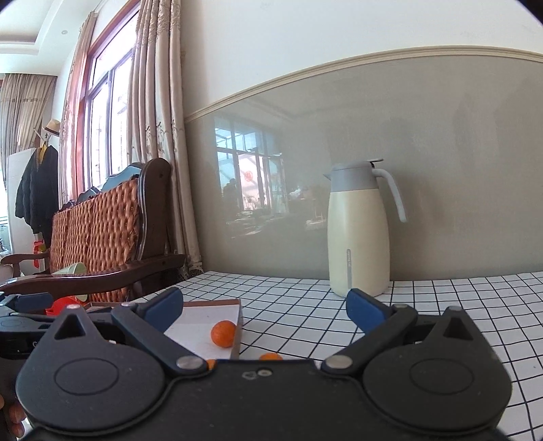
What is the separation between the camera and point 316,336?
0.36 meters

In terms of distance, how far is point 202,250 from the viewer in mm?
869

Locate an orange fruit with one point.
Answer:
(270, 356)

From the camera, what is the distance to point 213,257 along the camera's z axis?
0.85 m

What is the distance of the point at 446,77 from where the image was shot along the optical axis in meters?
0.41

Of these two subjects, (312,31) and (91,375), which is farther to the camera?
(312,31)

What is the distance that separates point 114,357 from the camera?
0.05 meters

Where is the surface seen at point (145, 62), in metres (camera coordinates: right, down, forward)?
(-0.511, -0.715, 0.814)

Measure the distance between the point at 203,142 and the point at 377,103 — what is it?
56.4 cm

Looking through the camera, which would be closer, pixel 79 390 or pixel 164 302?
pixel 79 390

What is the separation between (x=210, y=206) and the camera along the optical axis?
82.3cm

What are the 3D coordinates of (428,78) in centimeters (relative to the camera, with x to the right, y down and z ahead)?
(39.1, -36.3, 43.1)

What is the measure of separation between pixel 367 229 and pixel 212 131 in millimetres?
593

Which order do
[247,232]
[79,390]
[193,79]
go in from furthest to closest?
1. [193,79]
2. [247,232]
3. [79,390]

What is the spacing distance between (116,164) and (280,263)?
1326 mm

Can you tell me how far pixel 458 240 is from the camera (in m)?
0.46

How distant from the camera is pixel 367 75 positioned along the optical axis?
20.10 inches

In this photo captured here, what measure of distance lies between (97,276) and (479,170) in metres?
0.96
